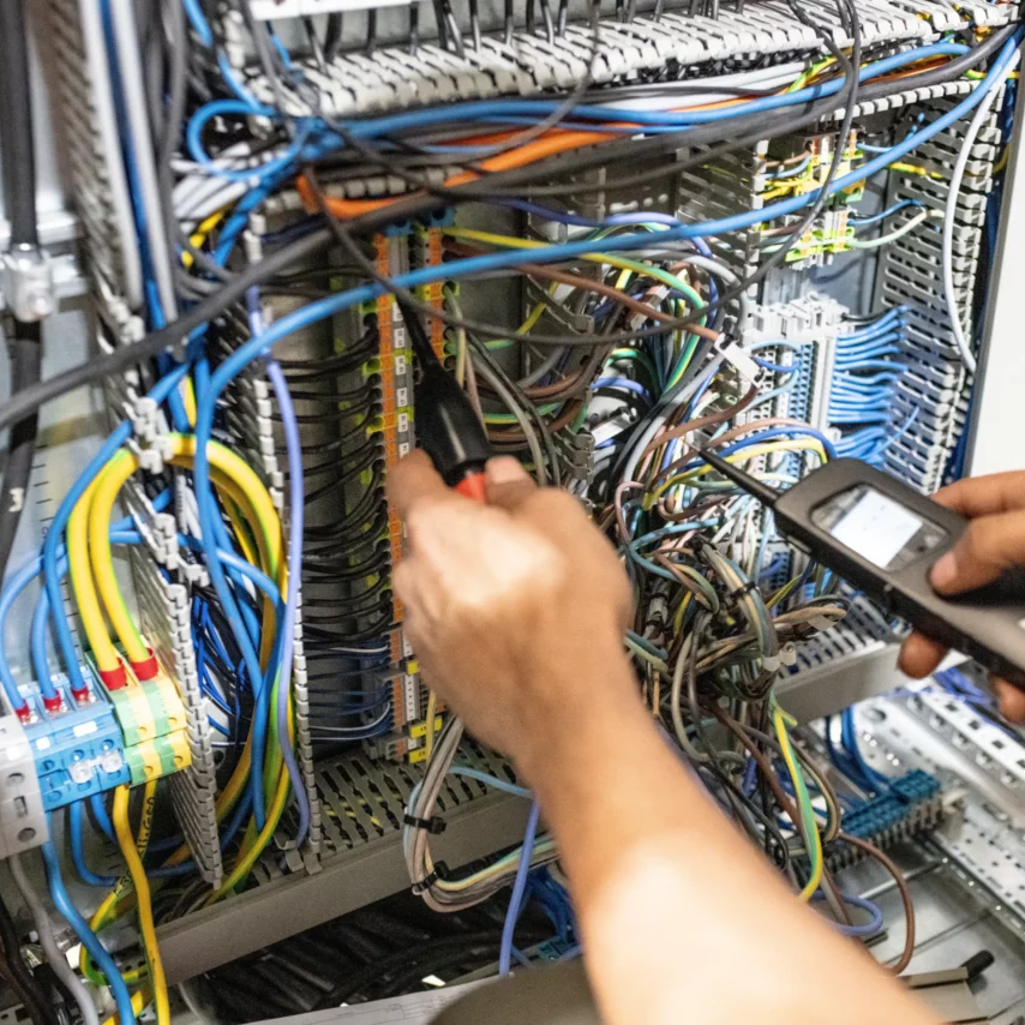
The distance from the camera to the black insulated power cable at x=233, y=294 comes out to 89.9 cm.
